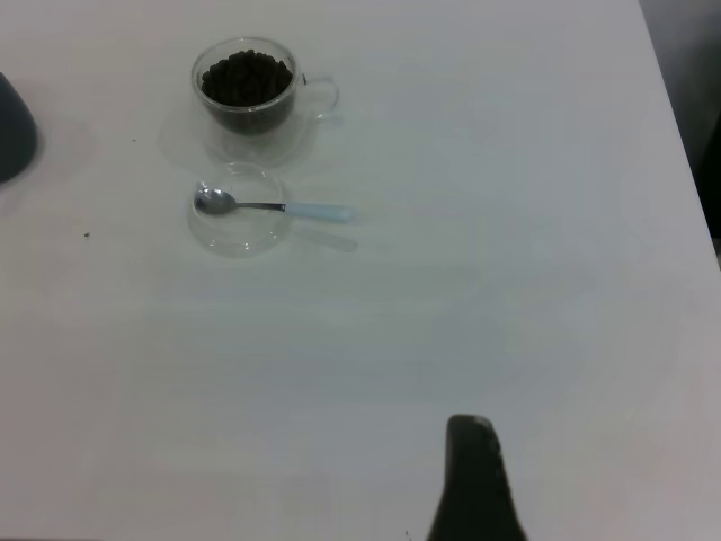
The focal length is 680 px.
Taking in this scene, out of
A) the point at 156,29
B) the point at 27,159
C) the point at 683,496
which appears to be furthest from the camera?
the point at 156,29

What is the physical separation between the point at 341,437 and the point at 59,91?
1.399 feet

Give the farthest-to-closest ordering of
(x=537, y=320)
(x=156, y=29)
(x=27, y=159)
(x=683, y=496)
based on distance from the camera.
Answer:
(x=156, y=29) > (x=27, y=159) > (x=537, y=320) > (x=683, y=496)

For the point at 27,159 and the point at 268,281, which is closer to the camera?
the point at 268,281

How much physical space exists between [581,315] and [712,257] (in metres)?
0.121

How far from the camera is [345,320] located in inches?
20.43

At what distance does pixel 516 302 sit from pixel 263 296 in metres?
0.195

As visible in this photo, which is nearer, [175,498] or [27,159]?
[175,498]

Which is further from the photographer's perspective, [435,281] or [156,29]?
[156,29]

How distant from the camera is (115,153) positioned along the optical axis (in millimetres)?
606

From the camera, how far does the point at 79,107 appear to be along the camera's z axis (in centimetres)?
63.5

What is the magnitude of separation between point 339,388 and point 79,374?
18.9 centimetres

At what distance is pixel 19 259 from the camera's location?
0.550 meters

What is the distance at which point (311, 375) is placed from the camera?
19.55 inches

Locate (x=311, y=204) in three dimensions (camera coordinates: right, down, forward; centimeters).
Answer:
(-3.6, -6.1, 57.6)

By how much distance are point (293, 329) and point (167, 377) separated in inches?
3.81

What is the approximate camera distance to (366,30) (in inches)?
26.96

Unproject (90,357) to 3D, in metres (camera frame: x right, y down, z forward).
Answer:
(-0.193, 0.060, 0.506)

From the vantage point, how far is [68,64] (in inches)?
26.18

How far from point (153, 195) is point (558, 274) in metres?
0.339

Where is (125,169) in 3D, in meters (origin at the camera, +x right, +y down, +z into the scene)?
(-0.198, -0.093, 0.597)

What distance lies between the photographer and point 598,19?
689 mm

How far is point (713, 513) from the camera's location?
1.457 ft
